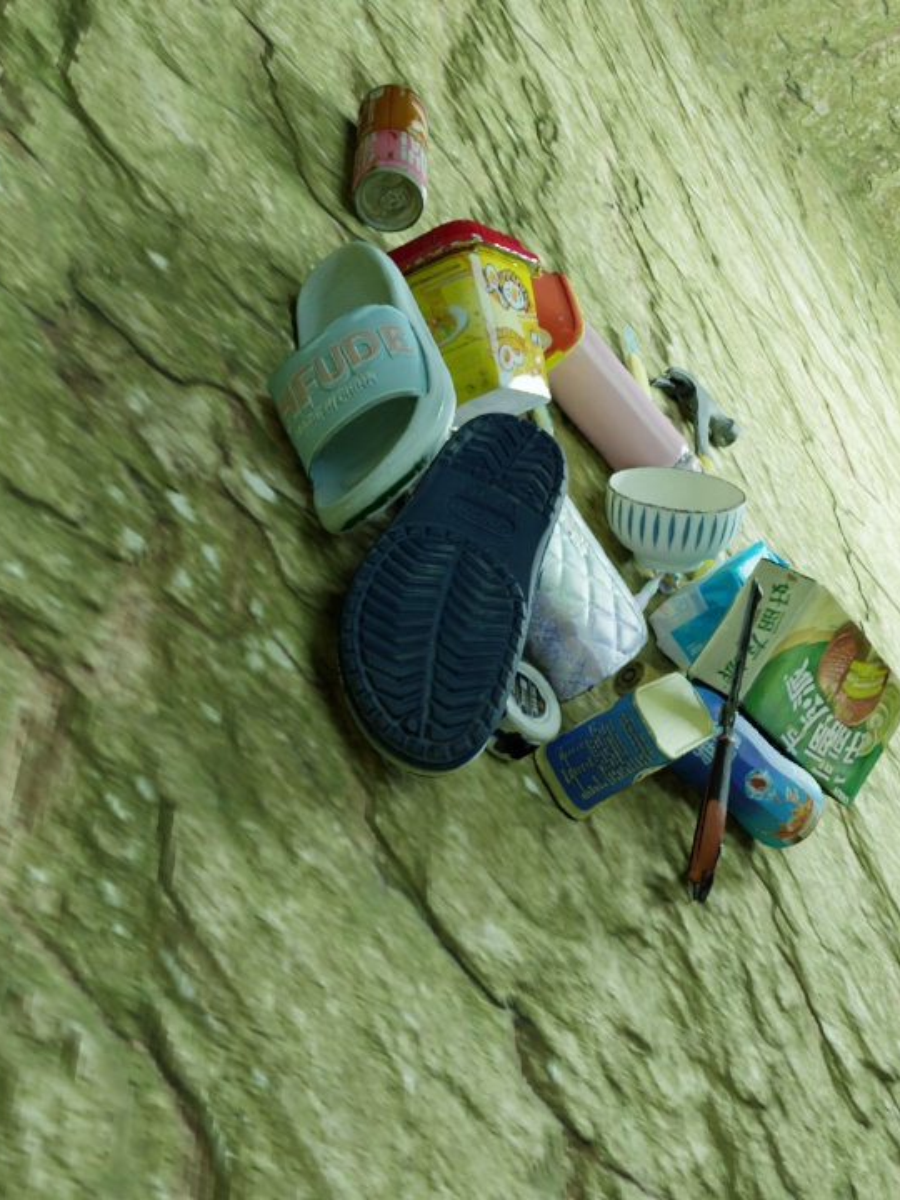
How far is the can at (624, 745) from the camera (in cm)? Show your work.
Opposite edges: (550, 791), (700, 697)
Real span across the view ≈ 11.7 cm
Apparent span = √((700 - 550)² + (791 - 697)²) = 177 px
Focal length ≈ 1530 px
Distance = focal length × real span / apparent span = 1530 × 11.7 / 177 = 101.1 cm
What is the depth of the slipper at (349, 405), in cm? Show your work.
Opposite edges: (316, 265), (403, 492)
Real span across the view ≈ 15.1 cm
Apparent span = √((403 - 316)² + (492 - 265)²) = 243 px
Distance = focal length × real span / apparent span = 1530 × 15.1 / 243 = 95.1 cm
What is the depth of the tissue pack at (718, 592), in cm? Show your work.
Opposite edges: (765, 543), (661, 650)
Real span across the view ≈ 12.4 cm
Apparent span = √((765 - 661)² + (650 - 543)²) = 149 px
Distance = focal length × real span / apparent span = 1530 × 12.4 / 149 = 127.3 cm
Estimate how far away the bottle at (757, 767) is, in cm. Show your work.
Opposite edges: (691, 687), (823, 806)
Real span across the view ≈ 13.1 cm
Apparent span = √((823 - 691)² + (806 - 687)²) = 178 px
Distance = focal length × real span / apparent span = 1530 × 13.1 / 178 = 112.6 cm
